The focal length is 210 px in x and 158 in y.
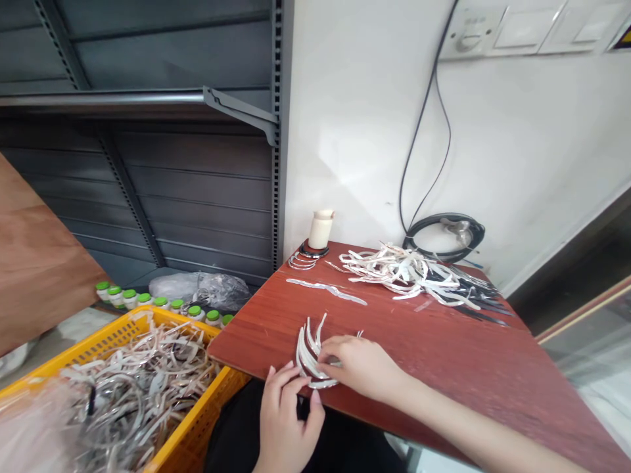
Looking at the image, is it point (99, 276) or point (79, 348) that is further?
point (99, 276)

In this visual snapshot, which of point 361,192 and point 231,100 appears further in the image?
point 361,192

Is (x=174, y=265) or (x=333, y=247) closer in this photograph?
(x=333, y=247)

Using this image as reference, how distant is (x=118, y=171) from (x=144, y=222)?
308 millimetres

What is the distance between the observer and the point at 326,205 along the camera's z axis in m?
0.744

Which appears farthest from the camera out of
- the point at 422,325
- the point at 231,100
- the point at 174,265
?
the point at 174,265

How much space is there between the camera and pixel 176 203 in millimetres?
851

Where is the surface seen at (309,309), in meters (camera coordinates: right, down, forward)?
(-0.016, 0.219, 0.464)

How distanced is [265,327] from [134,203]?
0.960 metres

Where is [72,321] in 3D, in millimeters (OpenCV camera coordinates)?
(-1124, 524, 850)

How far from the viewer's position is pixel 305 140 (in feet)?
2.045

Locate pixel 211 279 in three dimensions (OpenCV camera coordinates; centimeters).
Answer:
(-49.8, 27.5, 94.3)

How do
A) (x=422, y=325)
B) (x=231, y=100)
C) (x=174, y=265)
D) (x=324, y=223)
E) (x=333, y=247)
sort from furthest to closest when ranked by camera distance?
1. (x=174, y=265)
2. (x=333, y=247)
3. (x=324, y=223)
4. (x=422, y=325)
5. (x=231, y=100)

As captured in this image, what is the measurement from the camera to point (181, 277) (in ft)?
3.041

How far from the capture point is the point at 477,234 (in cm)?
68.1

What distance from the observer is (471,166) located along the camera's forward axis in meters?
0.572

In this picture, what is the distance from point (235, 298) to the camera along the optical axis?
0.922 meters

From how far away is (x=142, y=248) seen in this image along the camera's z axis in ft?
3.371

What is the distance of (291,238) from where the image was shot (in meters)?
0.851

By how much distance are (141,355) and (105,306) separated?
57.1 centimetres

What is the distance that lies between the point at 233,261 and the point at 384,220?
734 millimetres

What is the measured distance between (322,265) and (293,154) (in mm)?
478

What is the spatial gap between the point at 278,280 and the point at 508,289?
0.703 meters
